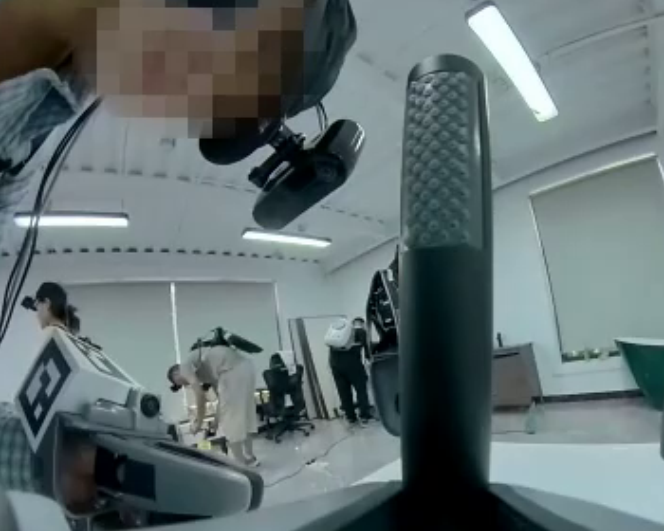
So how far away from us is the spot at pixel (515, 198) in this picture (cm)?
336.4 centimeters
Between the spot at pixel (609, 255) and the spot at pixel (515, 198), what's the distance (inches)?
57.9 inches
